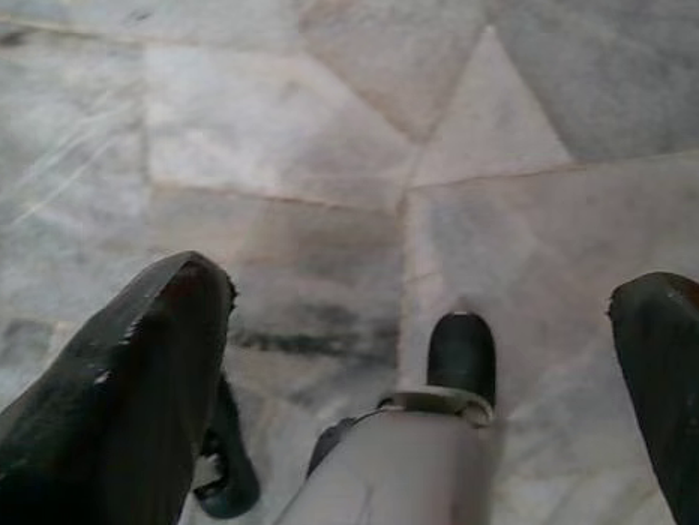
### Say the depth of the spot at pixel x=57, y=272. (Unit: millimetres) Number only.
685

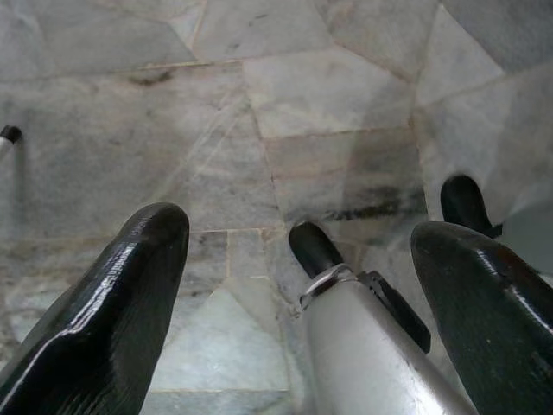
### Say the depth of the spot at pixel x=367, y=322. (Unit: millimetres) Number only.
197

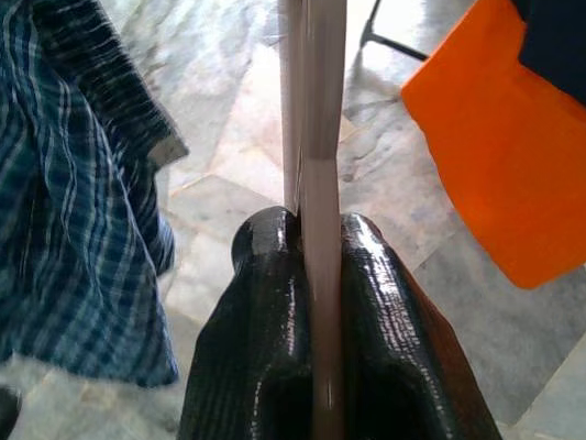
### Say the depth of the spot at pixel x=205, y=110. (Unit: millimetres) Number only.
968

